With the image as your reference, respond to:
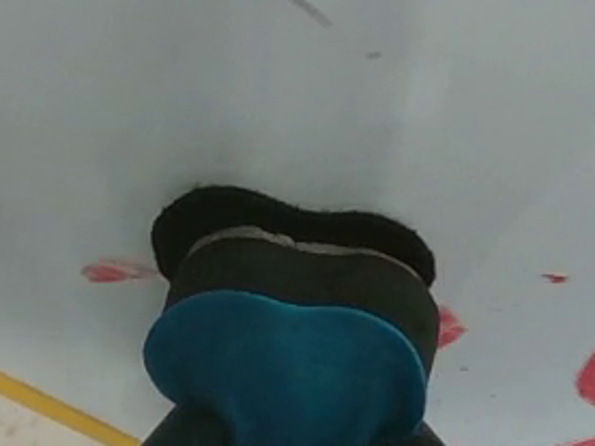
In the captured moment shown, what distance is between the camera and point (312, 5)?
0.194 m

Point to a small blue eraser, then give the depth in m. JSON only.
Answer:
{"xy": [288, 369], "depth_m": 0.112}

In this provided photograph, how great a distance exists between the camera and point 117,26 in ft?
0.617

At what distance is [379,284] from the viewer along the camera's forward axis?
0.384 feet

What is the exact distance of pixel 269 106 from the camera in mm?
197

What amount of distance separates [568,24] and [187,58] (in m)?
0.082

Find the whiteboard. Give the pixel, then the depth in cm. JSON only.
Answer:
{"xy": [59, 1], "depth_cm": 18.5}

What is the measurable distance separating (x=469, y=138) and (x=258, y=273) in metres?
0.103

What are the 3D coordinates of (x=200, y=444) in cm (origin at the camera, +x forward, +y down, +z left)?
(11.5, 2.8, 1.2)

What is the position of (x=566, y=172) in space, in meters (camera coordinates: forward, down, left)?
(0.212, -0.011, -0.061)

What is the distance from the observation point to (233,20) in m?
0.192

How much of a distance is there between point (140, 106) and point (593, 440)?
137mm

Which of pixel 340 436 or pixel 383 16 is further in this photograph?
pixel 383 16

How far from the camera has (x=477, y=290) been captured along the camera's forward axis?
215 mm

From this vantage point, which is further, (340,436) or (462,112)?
(462,112)

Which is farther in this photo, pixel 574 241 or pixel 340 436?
pixel 574 241

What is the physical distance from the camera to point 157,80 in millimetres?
192

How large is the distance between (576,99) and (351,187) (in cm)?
5.5

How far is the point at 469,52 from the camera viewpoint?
20.2cm
